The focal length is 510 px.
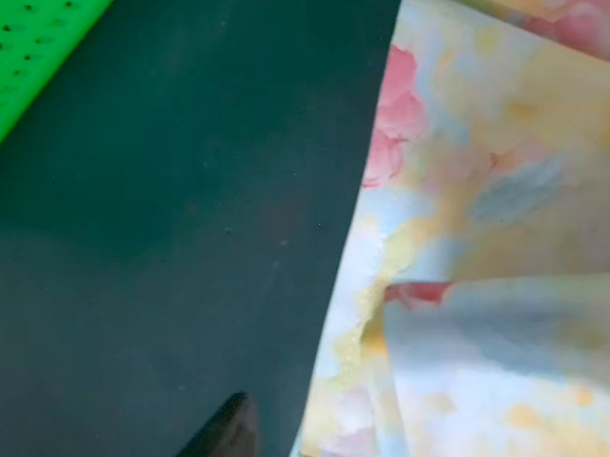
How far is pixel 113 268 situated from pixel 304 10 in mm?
116

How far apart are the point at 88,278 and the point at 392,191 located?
0.133 m

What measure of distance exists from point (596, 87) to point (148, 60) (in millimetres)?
155

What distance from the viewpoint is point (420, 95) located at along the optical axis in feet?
0.420

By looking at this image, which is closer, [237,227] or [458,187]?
[458,187]

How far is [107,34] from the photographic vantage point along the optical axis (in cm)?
20.2

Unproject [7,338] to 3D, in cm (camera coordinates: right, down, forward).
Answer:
(-11.3, 3.7, 24.3)

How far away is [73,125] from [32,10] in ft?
0.185

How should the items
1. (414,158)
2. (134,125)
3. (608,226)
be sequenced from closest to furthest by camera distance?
(608,226) → (414,158) → (134,125)

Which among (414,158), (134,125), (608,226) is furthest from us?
(134,125)

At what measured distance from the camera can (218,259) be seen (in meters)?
0.192

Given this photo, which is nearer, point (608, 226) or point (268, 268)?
point (608, 226)

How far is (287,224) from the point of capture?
177 mm

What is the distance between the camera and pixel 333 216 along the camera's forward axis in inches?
6.64

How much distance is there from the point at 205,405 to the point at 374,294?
8.2 centimetres

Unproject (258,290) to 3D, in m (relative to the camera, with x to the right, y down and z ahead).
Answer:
(-0.013, 0.018, 0.186)

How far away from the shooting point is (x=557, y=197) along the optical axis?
0.376ft

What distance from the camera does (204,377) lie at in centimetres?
20.0

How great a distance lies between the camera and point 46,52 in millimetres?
185

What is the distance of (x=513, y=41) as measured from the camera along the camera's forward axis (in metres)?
0.113

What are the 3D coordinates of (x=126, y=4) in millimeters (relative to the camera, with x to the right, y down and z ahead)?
(-64, -78, 196)

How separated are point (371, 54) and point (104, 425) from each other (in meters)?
0.164
